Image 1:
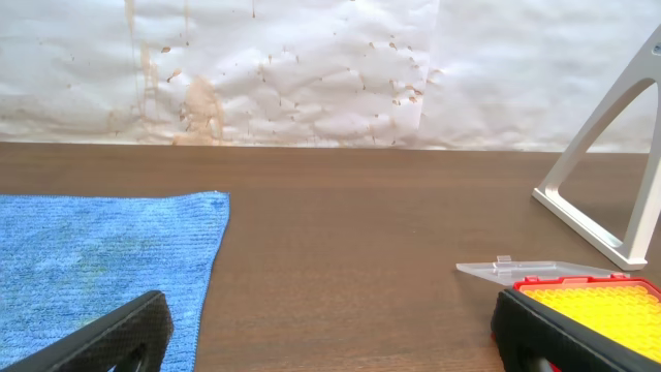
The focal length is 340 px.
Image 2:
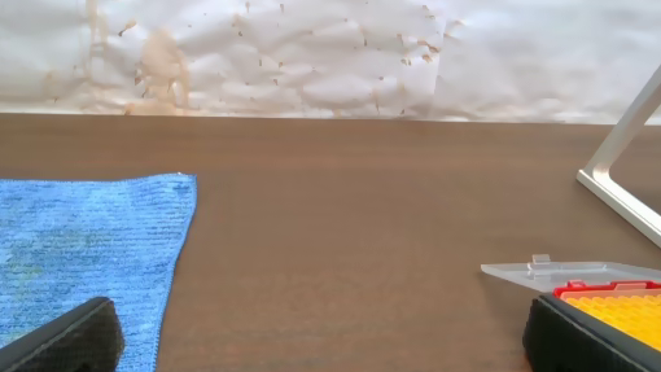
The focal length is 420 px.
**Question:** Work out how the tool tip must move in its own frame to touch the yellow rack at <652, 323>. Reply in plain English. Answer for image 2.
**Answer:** I can touch the yellow rack at <652, 323> with my fingertips by moving 8.9 in right, 5.9 in down and 6.1 in forward.

